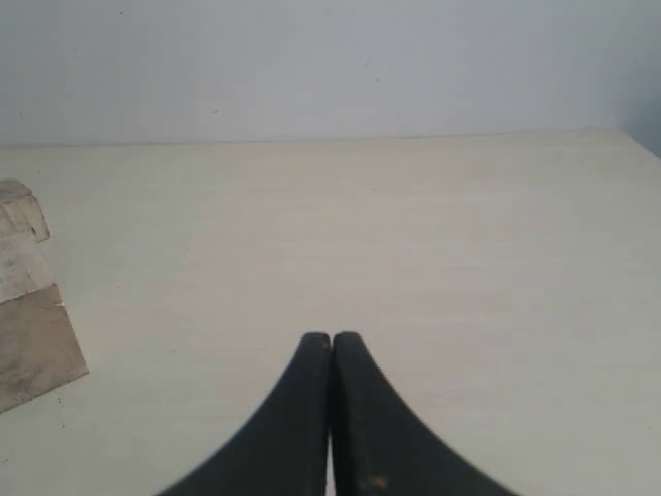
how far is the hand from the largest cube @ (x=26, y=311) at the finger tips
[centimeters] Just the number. 25.3
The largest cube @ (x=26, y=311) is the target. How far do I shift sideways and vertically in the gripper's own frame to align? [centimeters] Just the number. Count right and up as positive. -17.5, -7.9
